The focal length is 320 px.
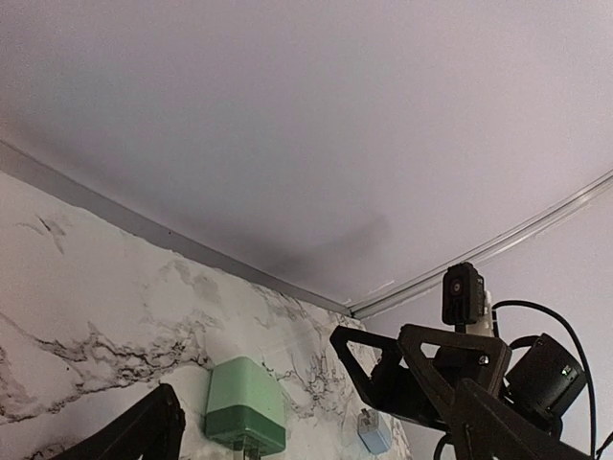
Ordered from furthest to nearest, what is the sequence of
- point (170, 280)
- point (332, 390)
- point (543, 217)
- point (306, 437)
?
point (543, 217) → point (332, 390) → point (306, 437) → point (170, 280)

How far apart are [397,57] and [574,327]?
0.705 meters

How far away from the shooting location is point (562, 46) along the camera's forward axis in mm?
173

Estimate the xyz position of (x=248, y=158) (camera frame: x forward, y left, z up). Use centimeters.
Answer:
(19.2, 3.9, 4.8)

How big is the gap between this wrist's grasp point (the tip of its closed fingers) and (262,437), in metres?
0.066

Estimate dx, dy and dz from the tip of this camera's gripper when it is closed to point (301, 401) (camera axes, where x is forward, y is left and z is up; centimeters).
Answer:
(15.4, 1.0, -8.4)

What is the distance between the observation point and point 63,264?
106mm

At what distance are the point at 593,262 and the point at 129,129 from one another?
84.9 centimetres

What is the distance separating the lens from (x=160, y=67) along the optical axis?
11.8cm

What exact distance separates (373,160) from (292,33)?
130mm

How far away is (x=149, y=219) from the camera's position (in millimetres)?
184

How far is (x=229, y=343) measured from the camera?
197 mm

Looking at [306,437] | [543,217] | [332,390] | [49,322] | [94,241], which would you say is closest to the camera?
[49,322]

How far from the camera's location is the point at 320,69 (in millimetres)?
150

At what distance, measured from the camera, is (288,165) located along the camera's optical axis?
0.692 ft

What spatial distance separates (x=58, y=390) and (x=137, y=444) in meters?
0.044

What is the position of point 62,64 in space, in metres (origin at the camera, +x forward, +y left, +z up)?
(0.093, 0.103, 0.071)

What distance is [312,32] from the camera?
0.129 metres

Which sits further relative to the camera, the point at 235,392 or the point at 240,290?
the point at 240,290

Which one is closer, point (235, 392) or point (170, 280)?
point (235, 392)

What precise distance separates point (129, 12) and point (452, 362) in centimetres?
26.2

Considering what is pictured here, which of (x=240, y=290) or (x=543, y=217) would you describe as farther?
(x=543, y=217)

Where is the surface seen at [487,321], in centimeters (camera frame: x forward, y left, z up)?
(24.5, -15.0, -7.3)

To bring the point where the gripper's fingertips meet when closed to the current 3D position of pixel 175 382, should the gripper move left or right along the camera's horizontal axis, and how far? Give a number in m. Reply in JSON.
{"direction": "left", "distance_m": 0.068}

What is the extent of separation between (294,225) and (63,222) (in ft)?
0.642

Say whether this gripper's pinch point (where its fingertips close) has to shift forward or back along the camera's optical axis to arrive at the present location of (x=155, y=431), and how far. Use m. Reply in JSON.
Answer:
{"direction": "back", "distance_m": 0.018}

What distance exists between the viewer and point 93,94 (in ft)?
0.369
